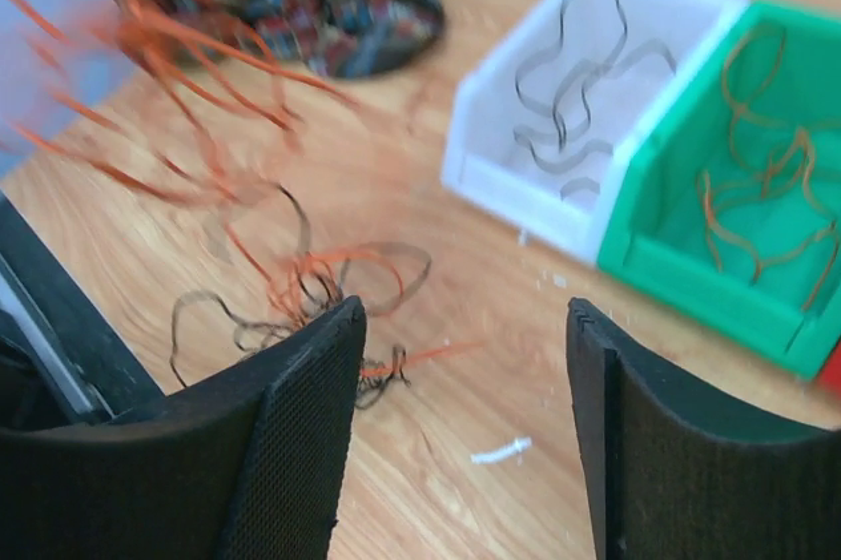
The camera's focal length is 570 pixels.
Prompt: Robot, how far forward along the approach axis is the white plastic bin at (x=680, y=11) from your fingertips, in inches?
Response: 10.3 in

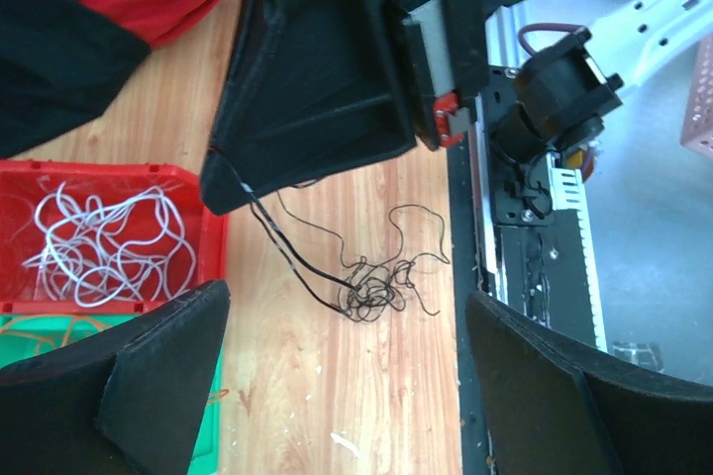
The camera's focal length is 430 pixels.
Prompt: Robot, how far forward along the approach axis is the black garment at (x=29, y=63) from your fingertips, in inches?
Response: 10.5 in

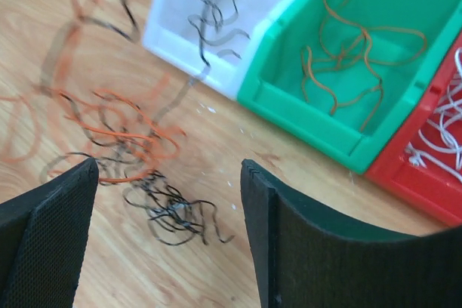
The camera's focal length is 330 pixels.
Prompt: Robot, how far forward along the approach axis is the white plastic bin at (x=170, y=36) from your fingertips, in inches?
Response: 7.7 in

